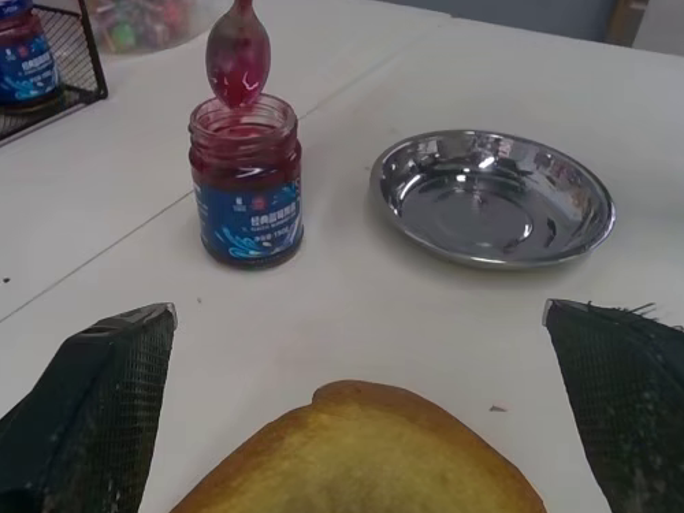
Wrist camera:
Input: Need depth of the surface at 114,286 from the camera. (in inches)
Output: 11.2 inches
Input: Is the surface at 199,463 or the surface at 205,164 the nearer one?
Output: the surface at 199,463
Input: how far away is the surface at 435,450 from the surface at 287,136
(in inches)
Output: 6.2 inches
Input: Tell me the distance between the surface at 337,155 and the surface at 199,160. (in inches)
Output: 6.3 inches
Input: How far away from the viewer does the surface at 287,136 sit in inches?
Output: 10.3 inches
Input: Work out how far the surface at 199,160 is from the camera's viewpoint. (in inches)
Output: 10.1 inches
Input: Looking at this photo, is the surface at 435,450 or the surface at 337,155 farther from where the picture was taken?
Output: the surface at 337,155
